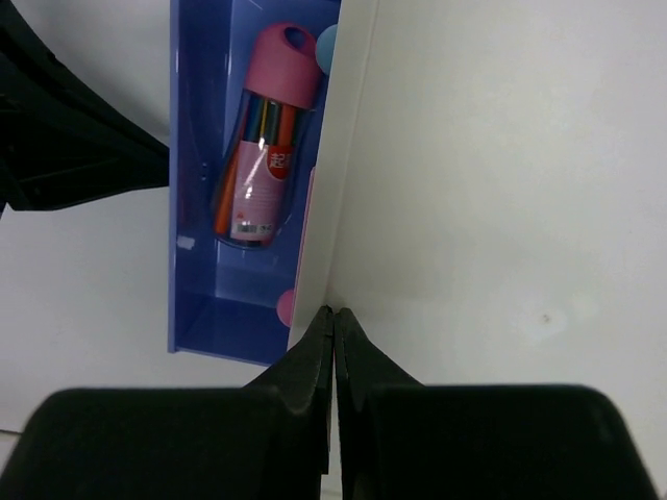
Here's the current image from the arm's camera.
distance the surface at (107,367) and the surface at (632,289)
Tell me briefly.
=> It comes to 15.5 inches.
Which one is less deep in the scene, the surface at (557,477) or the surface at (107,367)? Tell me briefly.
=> It looks like the surface at (557,477) is nearer.
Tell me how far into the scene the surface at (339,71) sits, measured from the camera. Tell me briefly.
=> Maybe 5.0 inches.
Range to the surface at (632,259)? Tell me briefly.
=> Maybe 5.6 inches.
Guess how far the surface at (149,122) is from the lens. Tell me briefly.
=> It's about 11.0 inches away.
